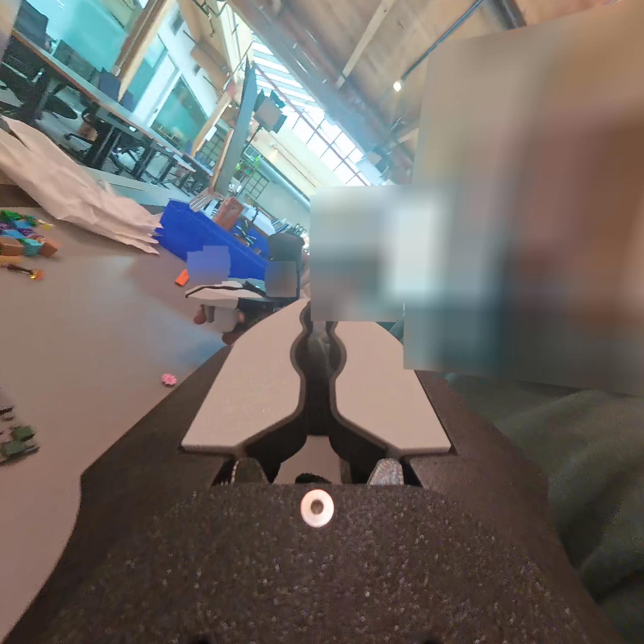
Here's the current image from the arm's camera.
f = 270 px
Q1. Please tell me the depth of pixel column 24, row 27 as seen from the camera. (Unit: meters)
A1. 2.363 m

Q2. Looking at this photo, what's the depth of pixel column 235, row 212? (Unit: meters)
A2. 1.041 m

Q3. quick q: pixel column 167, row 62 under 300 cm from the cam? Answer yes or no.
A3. no

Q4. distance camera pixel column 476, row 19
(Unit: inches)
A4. 98.3 in

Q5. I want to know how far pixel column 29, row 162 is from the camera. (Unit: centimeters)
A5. 42.5 cm

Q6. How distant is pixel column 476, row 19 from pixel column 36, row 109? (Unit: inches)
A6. 154.1 in

